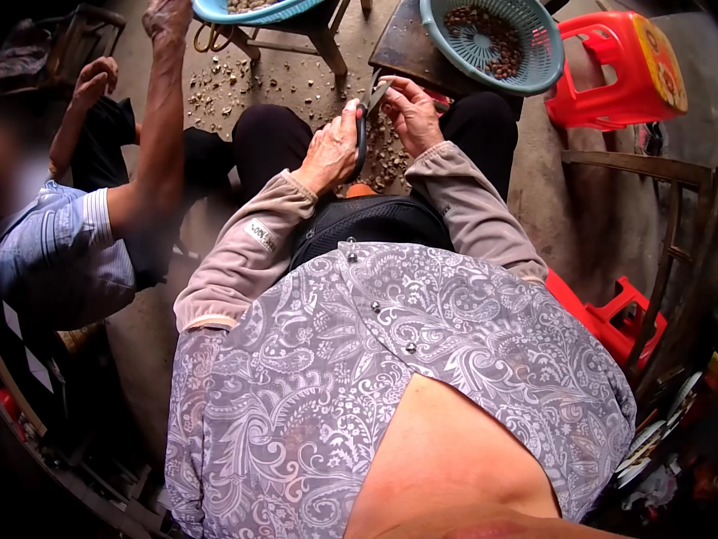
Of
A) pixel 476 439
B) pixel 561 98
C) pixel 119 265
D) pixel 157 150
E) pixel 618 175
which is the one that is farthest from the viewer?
pixel 618 175

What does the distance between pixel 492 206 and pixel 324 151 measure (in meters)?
0.241

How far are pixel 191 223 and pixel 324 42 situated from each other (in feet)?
2.413

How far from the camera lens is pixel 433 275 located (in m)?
0.256

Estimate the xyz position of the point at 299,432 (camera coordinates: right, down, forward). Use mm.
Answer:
(-40, 110, 161)

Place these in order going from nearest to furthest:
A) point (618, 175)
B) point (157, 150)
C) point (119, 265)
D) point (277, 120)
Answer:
point (157, 150), point (277, 120), point (119, 265), point (618, 175)

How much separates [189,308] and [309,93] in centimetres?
73.7

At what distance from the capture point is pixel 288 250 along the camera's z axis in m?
0.385

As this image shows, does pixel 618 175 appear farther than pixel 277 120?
Yes

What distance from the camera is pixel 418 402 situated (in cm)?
17.2

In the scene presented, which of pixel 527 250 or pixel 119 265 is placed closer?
pixel 527 250

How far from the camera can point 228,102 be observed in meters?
0.716

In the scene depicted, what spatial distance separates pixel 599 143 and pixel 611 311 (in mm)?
714

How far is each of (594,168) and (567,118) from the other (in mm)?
296

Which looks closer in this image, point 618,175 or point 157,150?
point 157,150

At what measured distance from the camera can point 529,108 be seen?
0.688 m

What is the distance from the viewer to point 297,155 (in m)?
0.381

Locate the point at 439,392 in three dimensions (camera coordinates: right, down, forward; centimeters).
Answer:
(5.6, 8.8, 17.8)

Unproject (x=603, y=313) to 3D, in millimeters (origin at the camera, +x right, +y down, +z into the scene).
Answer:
(1048, 194, 833)

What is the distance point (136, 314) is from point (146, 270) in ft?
2.528

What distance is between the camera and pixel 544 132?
28.43 inches

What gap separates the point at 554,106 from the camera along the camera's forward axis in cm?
64.1

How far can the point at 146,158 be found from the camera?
269 millimetres
